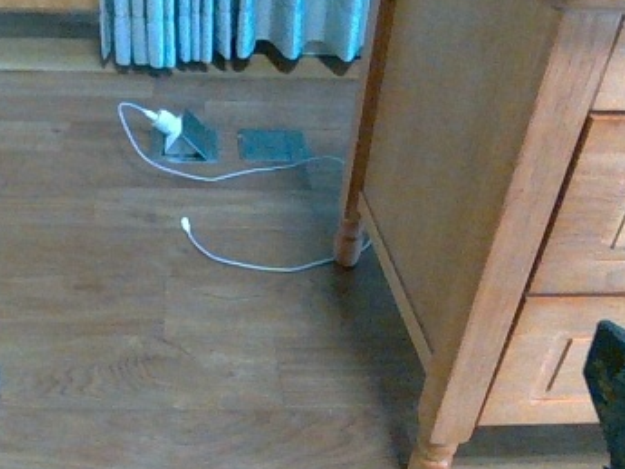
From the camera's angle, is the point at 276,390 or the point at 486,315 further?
the point at 276,390

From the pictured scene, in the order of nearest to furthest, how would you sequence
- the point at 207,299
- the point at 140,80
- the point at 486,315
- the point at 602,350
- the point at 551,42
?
the point at 602,350 < the point at 551,42 < the point at 486,315 < the point at 207,299 < the point at 140,80

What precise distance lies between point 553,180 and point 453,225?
116 mm

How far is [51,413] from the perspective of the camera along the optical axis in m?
0.734

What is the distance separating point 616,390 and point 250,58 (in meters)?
1.509

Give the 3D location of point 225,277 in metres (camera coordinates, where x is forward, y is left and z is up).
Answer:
(0.950, 0.115, -0.057)

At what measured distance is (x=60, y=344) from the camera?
0.816 m

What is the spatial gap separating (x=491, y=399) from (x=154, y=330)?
406mm

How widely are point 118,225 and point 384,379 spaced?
431 millimetres

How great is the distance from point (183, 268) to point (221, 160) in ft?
0.959

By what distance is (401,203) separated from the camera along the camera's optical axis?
2.492 ft

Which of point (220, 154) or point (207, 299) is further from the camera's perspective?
point (220, 154)

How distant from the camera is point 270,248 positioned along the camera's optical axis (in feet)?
3.324

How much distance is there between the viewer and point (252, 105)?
4.502ft

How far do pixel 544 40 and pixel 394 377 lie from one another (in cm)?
49.1

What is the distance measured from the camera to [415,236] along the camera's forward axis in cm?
71.1

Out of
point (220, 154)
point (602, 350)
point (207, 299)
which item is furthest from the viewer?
point (220, 154)

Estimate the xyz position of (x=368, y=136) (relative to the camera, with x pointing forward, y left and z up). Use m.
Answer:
(0.872, -0.065, 0.116)

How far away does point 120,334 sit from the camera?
84.5cm

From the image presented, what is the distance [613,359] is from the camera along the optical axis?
3.96 inches

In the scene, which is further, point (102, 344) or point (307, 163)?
point (307, 163)

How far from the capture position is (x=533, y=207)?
51.0 cm

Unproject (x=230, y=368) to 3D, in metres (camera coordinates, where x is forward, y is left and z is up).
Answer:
(0.824, 0.094, -0.153)
